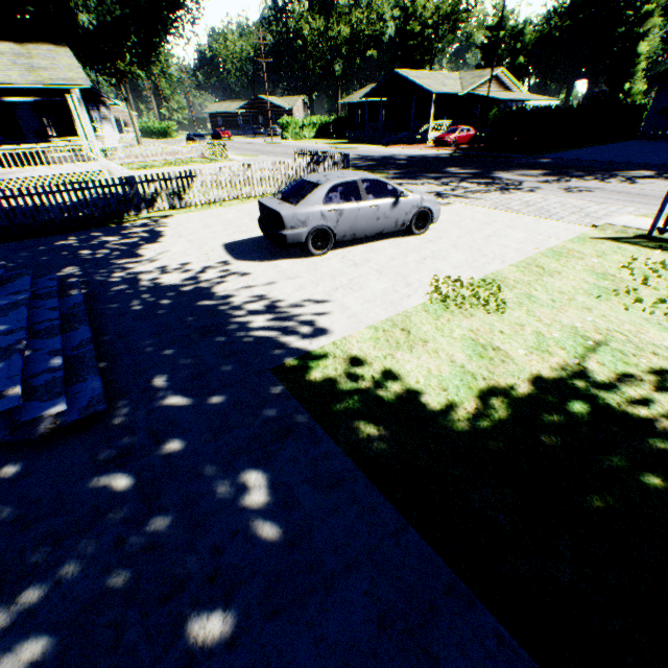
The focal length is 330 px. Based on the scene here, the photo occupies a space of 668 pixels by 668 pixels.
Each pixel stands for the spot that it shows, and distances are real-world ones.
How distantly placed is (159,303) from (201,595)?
5.08 metres

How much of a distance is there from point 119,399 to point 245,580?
2.74 metres

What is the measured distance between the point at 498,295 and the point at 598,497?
3.74 meters

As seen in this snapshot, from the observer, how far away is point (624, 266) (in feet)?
22.5

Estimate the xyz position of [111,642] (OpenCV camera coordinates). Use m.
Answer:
(-1.43, 1.98, 2.15)

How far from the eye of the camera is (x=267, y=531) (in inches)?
106

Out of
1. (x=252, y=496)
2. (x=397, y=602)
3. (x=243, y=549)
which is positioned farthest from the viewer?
(x=252, y=496)

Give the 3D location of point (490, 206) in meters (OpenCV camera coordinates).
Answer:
(5.46, -4.48, 11.70)

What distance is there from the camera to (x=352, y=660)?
2043mm

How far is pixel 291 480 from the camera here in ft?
10.1

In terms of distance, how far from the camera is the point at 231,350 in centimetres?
484

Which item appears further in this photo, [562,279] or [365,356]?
[562,279]

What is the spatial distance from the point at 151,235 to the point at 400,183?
11.3 meters

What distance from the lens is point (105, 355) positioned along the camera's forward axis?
15.8ft

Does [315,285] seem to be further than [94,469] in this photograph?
Yes

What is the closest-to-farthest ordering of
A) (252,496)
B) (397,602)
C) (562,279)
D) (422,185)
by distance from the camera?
1. (397,602)
2. (252,496)
3. (562,279)
4. (422,185)

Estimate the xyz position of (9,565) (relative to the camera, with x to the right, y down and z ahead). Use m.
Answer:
(-2.47, 1.76, 2.54)

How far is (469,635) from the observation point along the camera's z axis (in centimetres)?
212

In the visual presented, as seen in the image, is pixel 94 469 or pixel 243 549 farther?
pixel 94 469

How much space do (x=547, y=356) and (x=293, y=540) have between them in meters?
3.93

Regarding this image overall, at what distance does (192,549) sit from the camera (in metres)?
2.60

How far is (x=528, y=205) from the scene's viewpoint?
11.5m

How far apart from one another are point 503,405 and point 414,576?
213 cm
